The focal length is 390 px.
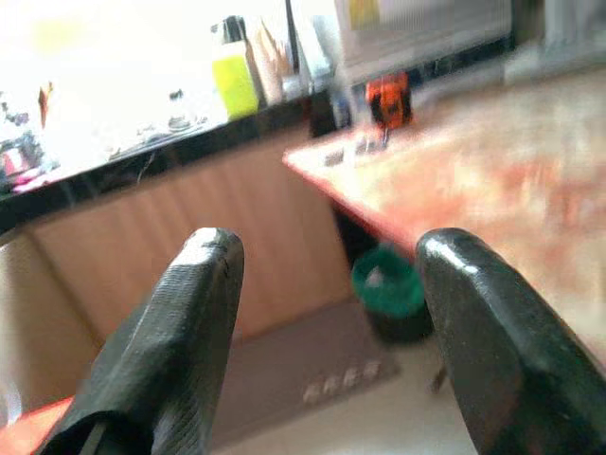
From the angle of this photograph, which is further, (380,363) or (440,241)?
(380,363)

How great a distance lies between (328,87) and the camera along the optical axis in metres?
1.151

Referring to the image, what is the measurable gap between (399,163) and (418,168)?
50 millimetres

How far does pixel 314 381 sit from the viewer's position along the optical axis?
1.079 metres

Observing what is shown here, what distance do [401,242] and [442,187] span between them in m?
0.116

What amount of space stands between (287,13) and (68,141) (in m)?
0.805

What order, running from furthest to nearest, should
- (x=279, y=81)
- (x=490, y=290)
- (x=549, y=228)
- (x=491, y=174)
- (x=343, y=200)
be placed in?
(x=279, y=81) → (x=343, y=200) → (x=491, y=174) → (x=549, y=228) → (x=490, y=290)

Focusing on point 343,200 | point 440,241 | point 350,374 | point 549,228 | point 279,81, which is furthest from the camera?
point 279,81

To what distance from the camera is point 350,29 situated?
40.61 inches

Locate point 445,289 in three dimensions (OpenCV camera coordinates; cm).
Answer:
(3.2, 1.5, 8.9)

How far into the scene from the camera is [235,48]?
122.9 cm

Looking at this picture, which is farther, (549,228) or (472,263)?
(549,228)

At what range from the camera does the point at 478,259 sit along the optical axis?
8.2 cm

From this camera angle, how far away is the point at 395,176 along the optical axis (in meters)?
0.483

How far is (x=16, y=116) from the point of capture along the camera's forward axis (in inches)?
46.81

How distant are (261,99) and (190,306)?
1.264m

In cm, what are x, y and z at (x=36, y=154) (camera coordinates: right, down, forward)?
(-86.2, -22.3, 122.6)

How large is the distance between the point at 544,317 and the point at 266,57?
131.1 centimetres

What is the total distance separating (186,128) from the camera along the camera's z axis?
1.206 m

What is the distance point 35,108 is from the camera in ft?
3.909

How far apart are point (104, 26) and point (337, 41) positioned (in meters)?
0.711

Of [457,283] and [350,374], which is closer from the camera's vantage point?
[457,283]

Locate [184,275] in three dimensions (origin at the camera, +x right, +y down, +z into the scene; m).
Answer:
(-0.023, 0.010, 0.074)
